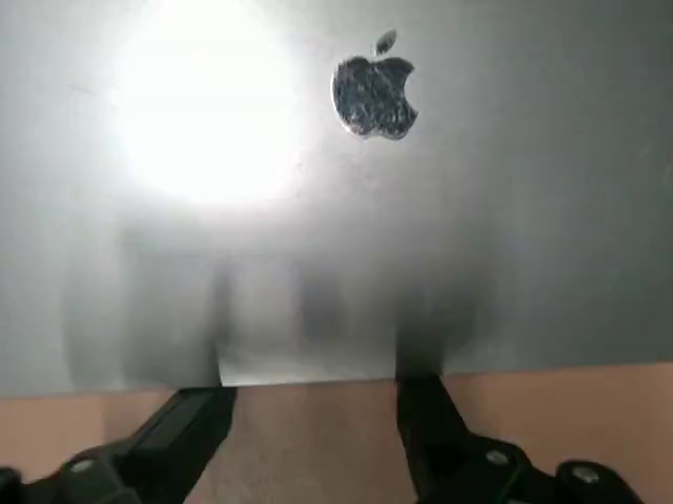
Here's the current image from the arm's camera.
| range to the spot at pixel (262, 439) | 14.5 centimetres |
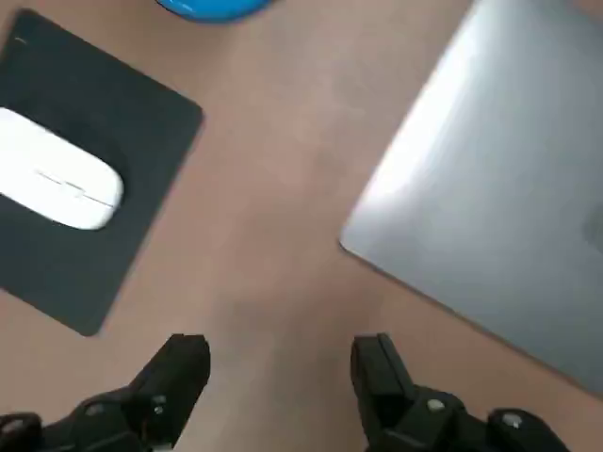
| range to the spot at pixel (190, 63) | 25.6 centimetres |
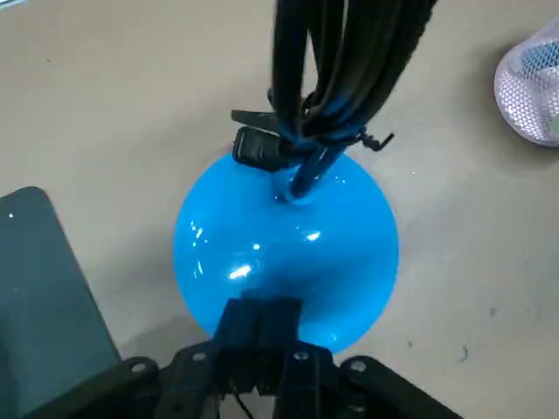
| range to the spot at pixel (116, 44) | 22.2 centimetres |
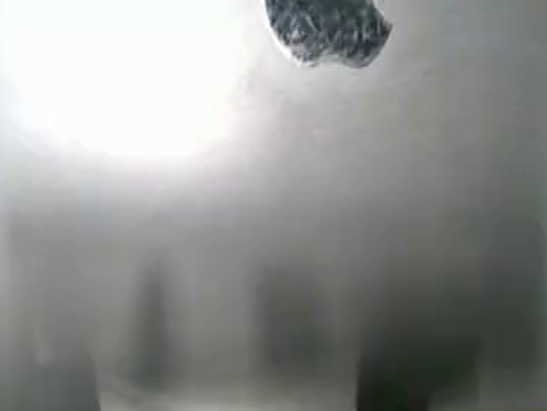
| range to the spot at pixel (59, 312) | 13.1 centimetres |
